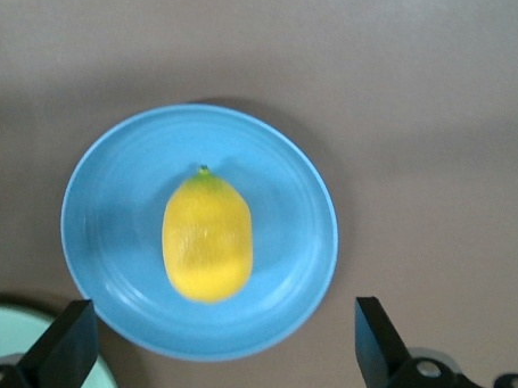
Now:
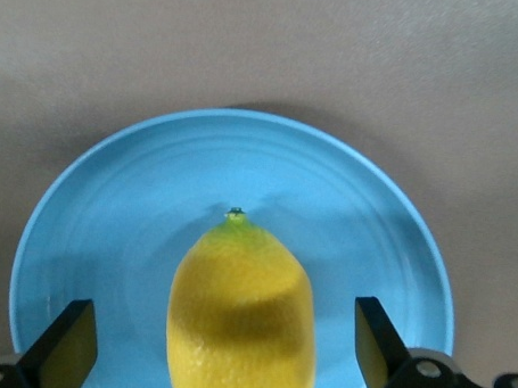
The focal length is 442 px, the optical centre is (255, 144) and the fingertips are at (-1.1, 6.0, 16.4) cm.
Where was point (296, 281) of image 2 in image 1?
[240, 210]
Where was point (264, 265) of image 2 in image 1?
[220, 200]
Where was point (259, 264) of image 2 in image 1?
[216, 199]
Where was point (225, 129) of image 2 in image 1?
[198, 116]
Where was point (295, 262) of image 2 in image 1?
[240, 198]
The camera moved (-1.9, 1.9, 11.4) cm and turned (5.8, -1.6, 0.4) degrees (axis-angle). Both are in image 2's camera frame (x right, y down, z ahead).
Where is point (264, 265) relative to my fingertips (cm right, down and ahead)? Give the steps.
Same point in image 1: (220, 200)
Lens distortion: small
Without the rotation = (220, 200) rotated by (-5.8, 1.6, -0.4) degrees = (232, 246)
Parallax in x = 232 - 264 = -32 px
Pixels from centre = 232 - 255 = -23 px
Depth = (focal length * move right - pixels from centre * move ahead) / parallax = (442 * (-1.9) - (-23) * 11.4) / (-32) = (-839.8 - (-262.2)) / (-32) = -577.6 / (-32) = 18.1 cm
Right of the camera = (x - centre x) * depth / focal length = (264 - 255) * 18.1 / 442 = 0.4 cm
Down from the camera = (y - centre y) * depth / focal length = (265 - 144) * 18.1 / 442 = 5.0 cm
From the fingertips = (right, down, depth) - fingertips = (0.4, 5.0, 18.1) - (-1.1, 6.0, 16.4) = (1.5, -1.0, 1.7) cm
If I closed now, would that point be between the fingertips? no
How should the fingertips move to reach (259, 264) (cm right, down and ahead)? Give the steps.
Same point in image 1: (216, 199)
Lens distortion: small
Without the rotation = (216, 199) rotated by (-5.8, 1.6, -0.4) degrees = (228, 245)
Parallax in x = 228 - 259 = -31 px
Pixels from centre = 228 - 255 = -27 px
Depth = (focal length * move right - pixels from centre * move ahead) / parallax = (442 * (-1.9) - (-27) * 11.4) / (-31) = (-839.8 - (-307.8)) / (-31) = -532 / (-31) = 17.2 cm
Right of the camera = (x - centre x) * depth / focal length = (259 - 255) * 17.2 / 442 = 0.2 cm
Down from the camera = (y - centre y) * depth / focal length = (264 - 144) * 17.2 / 442 = 4.7 cm
From the fingertips = (right, down, depth) - fingertips = (0.2, 4.7, 17.2) - (-1.1, 6.0, 16.4) = (1.3, -1.3, 0.8) cm
If I closed now, would that point be between the fingertips? maybe
